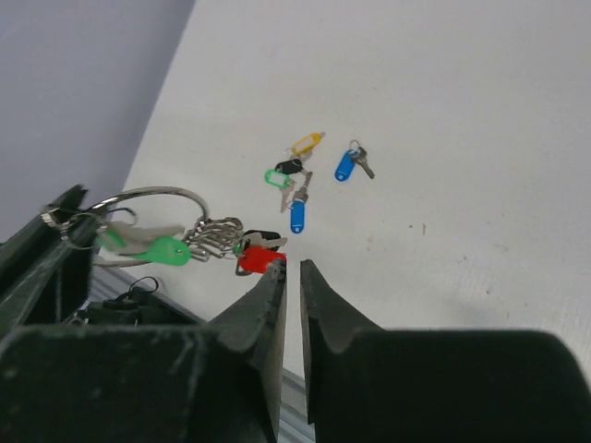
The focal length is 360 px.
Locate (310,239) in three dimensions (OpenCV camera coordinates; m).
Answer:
(0.020, 0.022, 0.510)

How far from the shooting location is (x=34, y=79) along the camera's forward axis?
0.630 meters

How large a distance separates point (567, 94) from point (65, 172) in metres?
0.827

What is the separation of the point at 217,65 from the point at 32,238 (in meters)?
0.612

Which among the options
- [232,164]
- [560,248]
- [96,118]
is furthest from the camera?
[96,118]

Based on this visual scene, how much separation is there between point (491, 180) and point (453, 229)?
70 millimetres

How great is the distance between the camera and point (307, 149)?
542mm

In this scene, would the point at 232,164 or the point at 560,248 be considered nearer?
the point at 560,248

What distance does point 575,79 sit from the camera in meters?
0.392

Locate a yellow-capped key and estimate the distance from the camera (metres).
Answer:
(307, 143), 0.546 metres

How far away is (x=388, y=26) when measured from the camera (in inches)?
20.64

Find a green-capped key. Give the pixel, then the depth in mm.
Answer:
(275, 176), 560 mm

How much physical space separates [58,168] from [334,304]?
782 millimetres

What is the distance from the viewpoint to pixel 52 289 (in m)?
0.182

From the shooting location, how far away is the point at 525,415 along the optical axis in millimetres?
30

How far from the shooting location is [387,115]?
49.4 centimetres

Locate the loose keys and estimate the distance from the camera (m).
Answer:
(301,195), 0.531 m

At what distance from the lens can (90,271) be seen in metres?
0.211

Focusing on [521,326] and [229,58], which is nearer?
[521,326]

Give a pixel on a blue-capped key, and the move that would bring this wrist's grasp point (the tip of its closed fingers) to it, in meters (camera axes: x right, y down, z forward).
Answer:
(296, 219), offset (0.002, -0.025, 0.374)

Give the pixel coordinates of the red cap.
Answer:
[253,263]

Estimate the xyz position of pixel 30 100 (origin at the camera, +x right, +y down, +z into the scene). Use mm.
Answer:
(-473, -221, 633)
